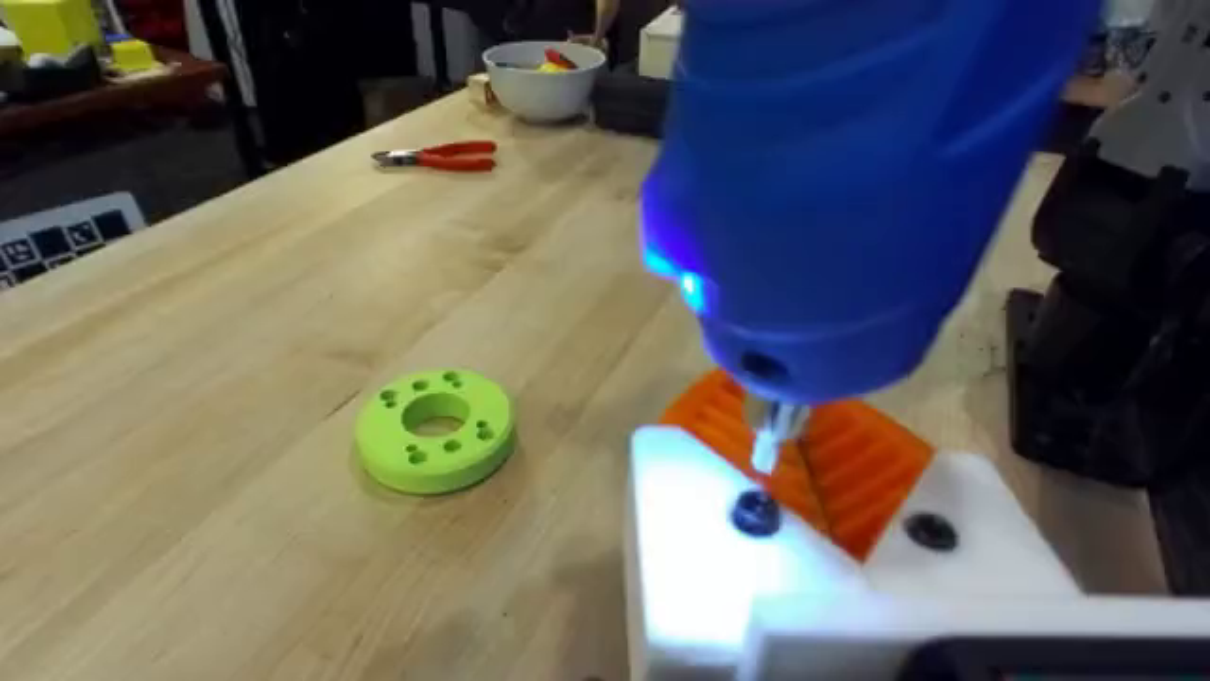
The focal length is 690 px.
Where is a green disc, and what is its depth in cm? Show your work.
Location: (426, 462)
Edges: (355, 441), (511, 423)
Span in the image = sqrt((511 - 355)**2 + (441 - 423)**2) = 157 px
Real span ~ 8.5 cm
Depth = focal length * real span / span in the image = 690 * 8.5 / 157 = 37.4 cm
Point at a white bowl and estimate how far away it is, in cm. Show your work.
Location: (543, 97)
Edges: (490, 82), (592, 82)
Span in the image = 592 - 490 = 102 px
Real span ~ 12.2 cm
Depth = focal length * real span / span in the image = 690 * 12.2 / 102 = 82.5 cm
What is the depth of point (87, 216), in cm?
132.3
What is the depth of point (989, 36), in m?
0.069
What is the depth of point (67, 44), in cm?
129.8
